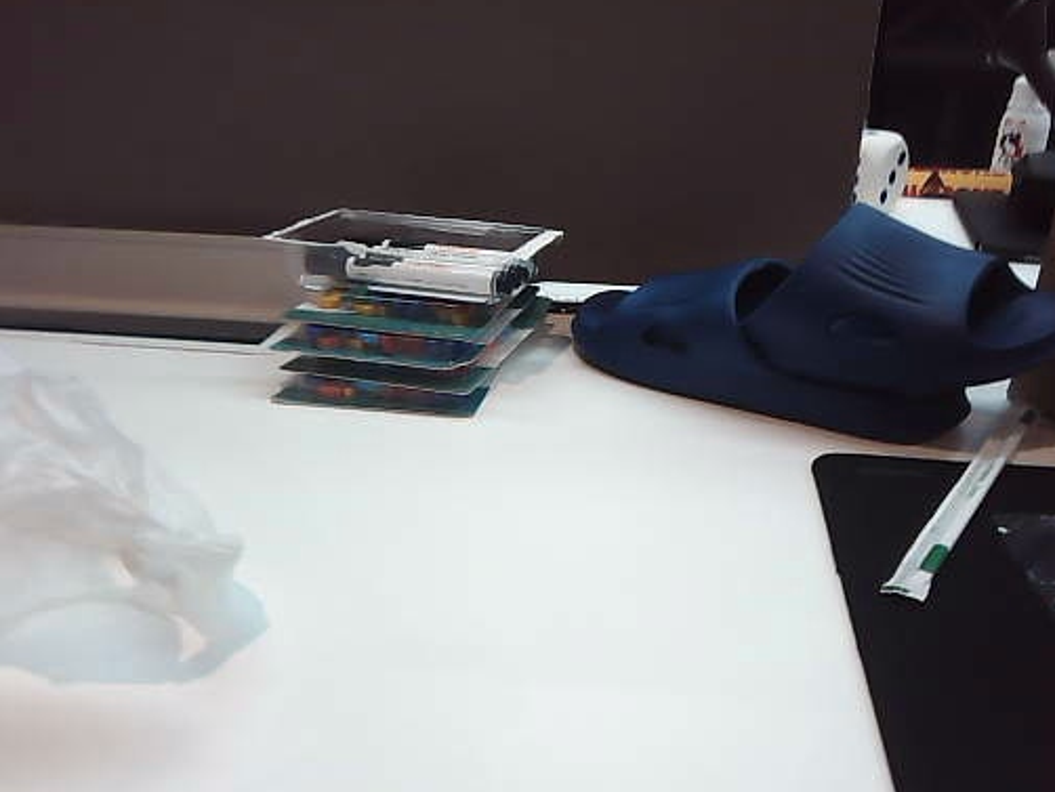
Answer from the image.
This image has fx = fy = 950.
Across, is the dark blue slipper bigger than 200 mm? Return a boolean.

False

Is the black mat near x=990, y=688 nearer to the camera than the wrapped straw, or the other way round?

The black mat, it seems.

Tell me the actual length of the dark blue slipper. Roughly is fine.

About 141 mm.

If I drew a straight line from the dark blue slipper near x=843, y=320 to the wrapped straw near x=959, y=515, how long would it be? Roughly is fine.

Close to 139 mm.

